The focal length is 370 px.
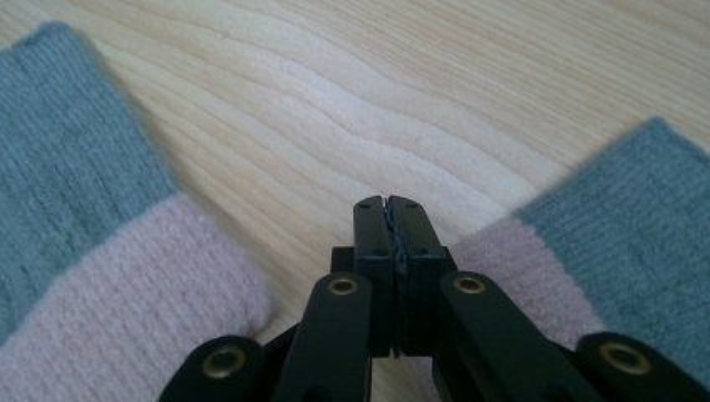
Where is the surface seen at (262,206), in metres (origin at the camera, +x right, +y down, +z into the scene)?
(-0.032, 0.002, 0.128)

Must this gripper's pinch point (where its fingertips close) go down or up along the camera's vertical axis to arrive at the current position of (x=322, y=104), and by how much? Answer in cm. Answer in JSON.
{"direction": "up", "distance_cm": 4.3}

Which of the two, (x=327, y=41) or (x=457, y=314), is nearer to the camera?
(x=457, y=314)

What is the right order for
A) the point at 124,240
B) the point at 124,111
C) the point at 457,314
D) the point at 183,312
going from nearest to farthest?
the point at 457,314, the point at 183,312, the point at 124,240, the point at 124,111

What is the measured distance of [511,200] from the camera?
0.12 metres

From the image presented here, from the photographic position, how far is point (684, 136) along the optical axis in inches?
4.98

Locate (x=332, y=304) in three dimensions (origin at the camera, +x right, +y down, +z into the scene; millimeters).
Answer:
(-4, 18, 64)

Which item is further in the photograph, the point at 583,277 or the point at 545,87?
the point at 545,87

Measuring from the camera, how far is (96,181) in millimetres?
124

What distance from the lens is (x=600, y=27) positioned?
0.14 metres

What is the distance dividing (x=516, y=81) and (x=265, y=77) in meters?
0.10

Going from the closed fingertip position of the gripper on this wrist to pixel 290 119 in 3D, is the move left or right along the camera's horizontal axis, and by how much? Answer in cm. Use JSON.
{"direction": "left", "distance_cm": 3.3}

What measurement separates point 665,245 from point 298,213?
11.8cm

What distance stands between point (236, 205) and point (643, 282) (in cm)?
13.3

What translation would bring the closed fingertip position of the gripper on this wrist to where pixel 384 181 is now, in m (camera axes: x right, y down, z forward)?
(0.002, -0.013, 0.017)

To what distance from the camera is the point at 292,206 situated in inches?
5.02

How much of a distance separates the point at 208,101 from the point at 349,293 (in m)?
0.11

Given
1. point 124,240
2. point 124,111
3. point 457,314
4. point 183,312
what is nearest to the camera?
point 457,314

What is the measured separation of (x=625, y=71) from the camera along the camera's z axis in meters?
0.14

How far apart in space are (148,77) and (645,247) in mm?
189

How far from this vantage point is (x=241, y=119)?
138mm

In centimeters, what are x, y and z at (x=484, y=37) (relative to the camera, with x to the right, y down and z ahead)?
(5.3, -6.6, 14.6)

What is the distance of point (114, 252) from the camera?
0.11m

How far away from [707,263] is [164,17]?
21.7 cm

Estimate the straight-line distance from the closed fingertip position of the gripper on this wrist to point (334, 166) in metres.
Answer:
0.03

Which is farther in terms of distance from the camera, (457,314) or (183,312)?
(183,312)

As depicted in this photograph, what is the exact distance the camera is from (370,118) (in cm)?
13.7
